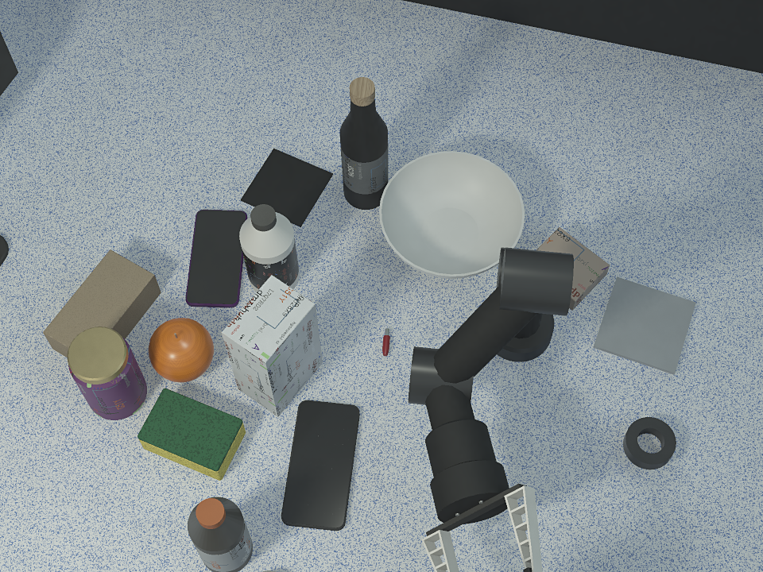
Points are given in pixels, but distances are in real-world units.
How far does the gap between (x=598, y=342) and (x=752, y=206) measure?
0.298 metres

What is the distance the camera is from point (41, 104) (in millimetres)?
1722

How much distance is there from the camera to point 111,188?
5.441 feet

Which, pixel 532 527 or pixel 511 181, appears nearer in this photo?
pixel 532 527

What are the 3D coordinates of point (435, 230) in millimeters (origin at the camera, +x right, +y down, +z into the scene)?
(72, -73, 1620)

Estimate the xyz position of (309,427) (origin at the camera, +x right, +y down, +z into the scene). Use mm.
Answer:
(-87, 171, 1492)

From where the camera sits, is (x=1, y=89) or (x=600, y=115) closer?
(x=1, y=89)

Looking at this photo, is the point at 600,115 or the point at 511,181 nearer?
the point at 511,181

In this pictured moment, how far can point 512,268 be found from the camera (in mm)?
1268

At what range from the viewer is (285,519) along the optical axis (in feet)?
4.722

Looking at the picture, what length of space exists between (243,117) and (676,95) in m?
0.604

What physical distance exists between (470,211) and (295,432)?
381mm

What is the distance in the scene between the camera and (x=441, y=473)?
4.345 ft

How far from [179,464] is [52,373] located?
0.205 meters

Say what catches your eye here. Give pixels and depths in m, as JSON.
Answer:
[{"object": "phone", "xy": [215, 259], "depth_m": 1.598}, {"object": "bottle", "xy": [269, 248], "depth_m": 1.481}]

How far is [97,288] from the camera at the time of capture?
1.531 metres

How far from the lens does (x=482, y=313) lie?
132.6 centimetres

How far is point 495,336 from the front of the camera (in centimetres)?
132.5
